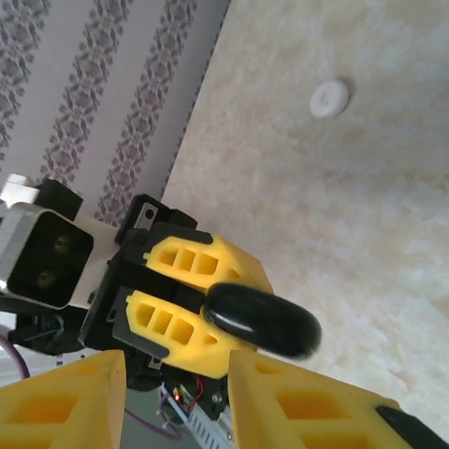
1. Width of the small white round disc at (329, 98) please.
Around 4.6cm across.
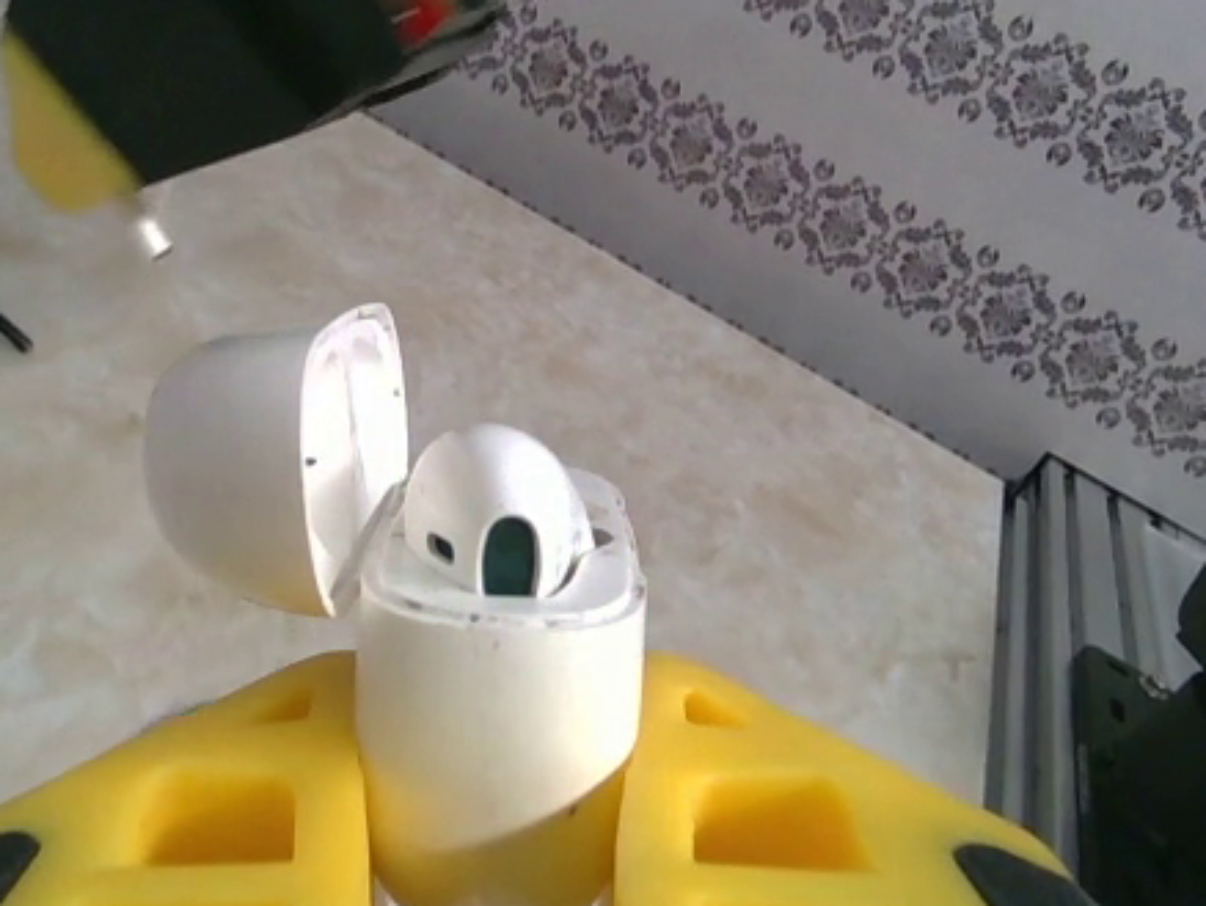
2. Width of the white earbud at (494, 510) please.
Around 1.3cm across.
